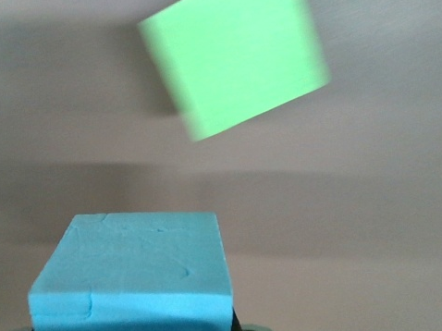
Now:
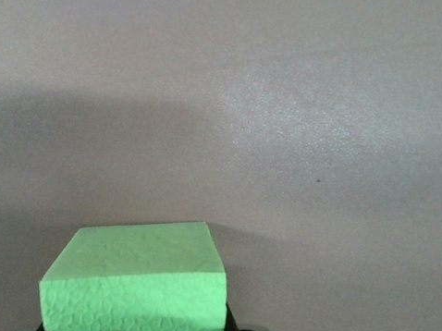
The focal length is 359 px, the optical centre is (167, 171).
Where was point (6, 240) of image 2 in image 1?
[16, 73]
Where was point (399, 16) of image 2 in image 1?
out of view
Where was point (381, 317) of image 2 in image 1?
[324, 111]
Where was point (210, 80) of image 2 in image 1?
out of view
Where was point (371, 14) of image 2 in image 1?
out of view
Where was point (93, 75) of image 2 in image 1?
out of view
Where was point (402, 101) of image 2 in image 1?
out of view
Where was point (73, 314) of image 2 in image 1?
moved
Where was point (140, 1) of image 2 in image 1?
out of view
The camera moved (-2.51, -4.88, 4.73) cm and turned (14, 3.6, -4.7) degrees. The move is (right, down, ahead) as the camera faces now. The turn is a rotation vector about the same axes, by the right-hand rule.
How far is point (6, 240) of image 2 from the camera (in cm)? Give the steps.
Same point in image 1: (16, 73)
Lens distortion: small
Without the rotation = (16, 73) rotated by (-14, -3.6, 4.7) degrees = (0, 149)
Disparity in y = 149 - 240 = -91 px
Pixels from centre = 149 - 171 = -22 px
Depth = (focal length * move down - pixels from centre * move ahead) / disparity = (359 * (-4.88) - (-22) * 4.73) / (-91) = (-1751.92 - (-104.06)) / (-91) = -1647.86 / (-91) = 18.1 cm
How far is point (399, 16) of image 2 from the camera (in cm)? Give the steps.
Same point in image 1: out of view, so can't triangulate
Depth: about 15.9 cm
